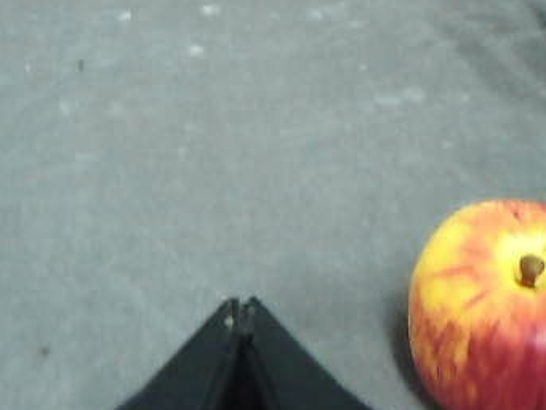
Operator: How far past the fingertips, in the pointing direction, is the apple at 533,303? I need it in centimeters. Answer in JSON.
Robot: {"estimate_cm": 7.6}
Operator: Does the ray from the fingers go within 4 cm of the apple at 533,303? Answer in JSON.
Robot: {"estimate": false}
